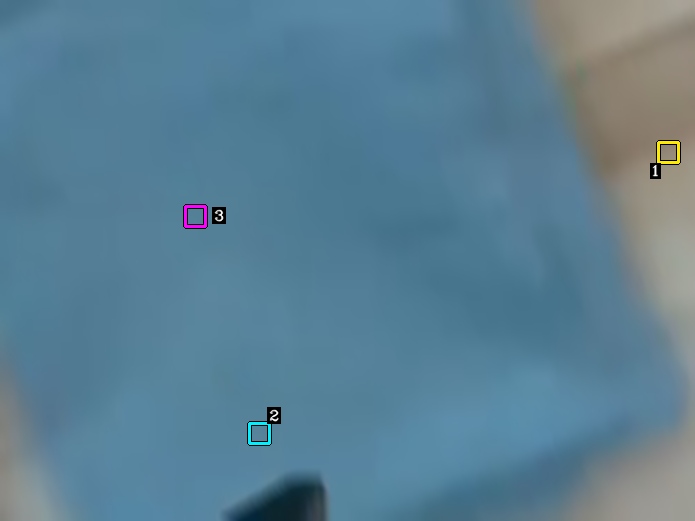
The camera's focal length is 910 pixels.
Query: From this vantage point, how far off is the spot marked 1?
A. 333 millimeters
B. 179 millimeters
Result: B
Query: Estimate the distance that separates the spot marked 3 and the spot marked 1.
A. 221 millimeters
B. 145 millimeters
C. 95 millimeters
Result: C
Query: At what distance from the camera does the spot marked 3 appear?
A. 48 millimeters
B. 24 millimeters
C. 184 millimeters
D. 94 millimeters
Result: C
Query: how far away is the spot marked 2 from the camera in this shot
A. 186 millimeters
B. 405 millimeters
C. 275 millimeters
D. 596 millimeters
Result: A
